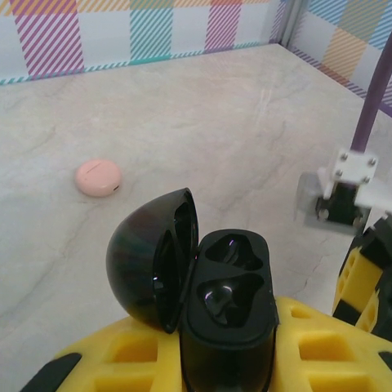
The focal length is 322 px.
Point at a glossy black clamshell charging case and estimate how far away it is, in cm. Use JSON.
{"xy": [230, 314], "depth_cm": 7.4}
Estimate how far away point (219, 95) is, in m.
0.560
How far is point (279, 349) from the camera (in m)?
0.062
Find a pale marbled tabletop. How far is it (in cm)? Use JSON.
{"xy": [216, 105], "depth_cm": 53.7}
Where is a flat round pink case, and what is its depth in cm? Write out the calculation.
Location: (98, 175)
Opposite edges: (74, 178), (121, 178)
Size in pixels = 121 − 74 = 47 px
Physical size ≈ 4.9 cm
Depth = focal length × physical size ÷ size in pixels = 322 × 4.9 ÷ 47 = 33.6 cm
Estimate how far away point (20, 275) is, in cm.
28.2
